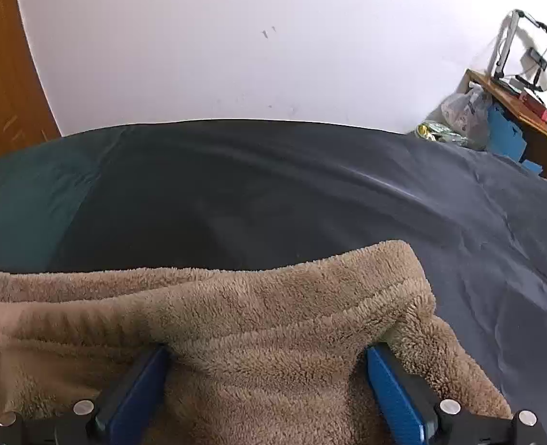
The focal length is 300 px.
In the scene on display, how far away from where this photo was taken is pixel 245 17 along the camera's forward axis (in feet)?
3.299

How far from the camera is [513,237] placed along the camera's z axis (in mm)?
183

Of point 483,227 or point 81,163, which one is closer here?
point 483,227

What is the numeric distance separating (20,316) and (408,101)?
58.52 inches

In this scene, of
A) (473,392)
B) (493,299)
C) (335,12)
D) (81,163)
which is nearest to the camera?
(473,392)

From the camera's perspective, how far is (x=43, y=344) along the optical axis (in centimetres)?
9.5

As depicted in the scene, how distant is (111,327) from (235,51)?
1287 millimetres

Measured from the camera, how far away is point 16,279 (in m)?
0.115

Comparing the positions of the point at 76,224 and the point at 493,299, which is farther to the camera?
the point at 76,224

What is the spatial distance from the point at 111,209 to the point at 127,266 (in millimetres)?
56

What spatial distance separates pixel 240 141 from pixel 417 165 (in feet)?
0.496

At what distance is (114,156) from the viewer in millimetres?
234

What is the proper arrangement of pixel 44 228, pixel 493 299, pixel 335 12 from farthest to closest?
1. pixel 335 12
2. pixel 44 228
3. pixel 493 299

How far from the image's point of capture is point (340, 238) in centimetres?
17.5

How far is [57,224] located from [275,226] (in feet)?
0.539

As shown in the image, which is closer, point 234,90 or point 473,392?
point 473,392

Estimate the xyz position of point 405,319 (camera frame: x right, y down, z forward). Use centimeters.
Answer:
(5.1, 3.6, 10.2)

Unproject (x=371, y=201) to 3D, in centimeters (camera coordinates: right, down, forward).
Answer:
(6.7, -1.6, 19.8)

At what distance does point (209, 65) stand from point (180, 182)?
1194 millimetres

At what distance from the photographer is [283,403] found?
0.092 m

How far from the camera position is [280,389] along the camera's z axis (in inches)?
3.72

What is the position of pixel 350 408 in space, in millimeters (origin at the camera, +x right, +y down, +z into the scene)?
(29, 67, 91)

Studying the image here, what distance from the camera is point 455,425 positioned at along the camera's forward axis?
53mm
